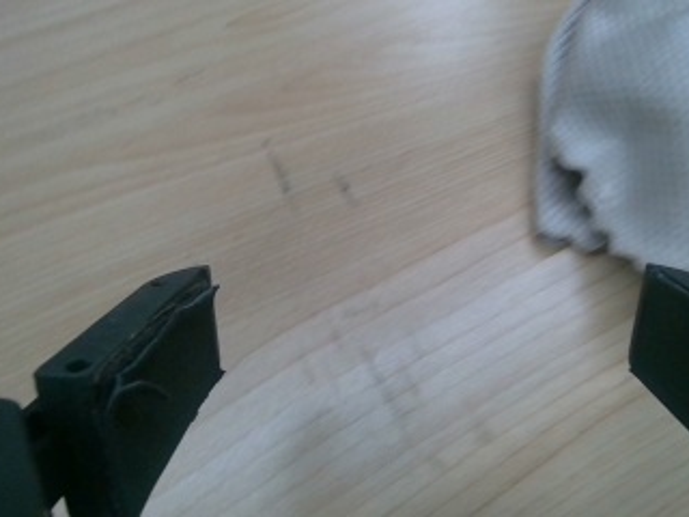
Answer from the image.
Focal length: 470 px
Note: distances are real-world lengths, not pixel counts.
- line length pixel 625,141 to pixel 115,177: 21.0cm
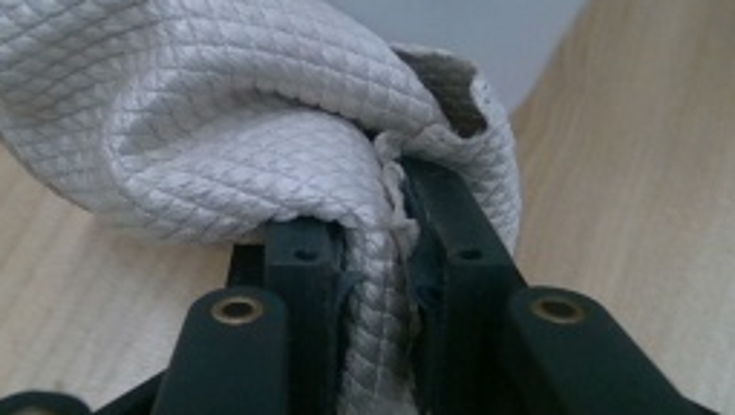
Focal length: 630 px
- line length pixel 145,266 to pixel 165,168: 6.2cm
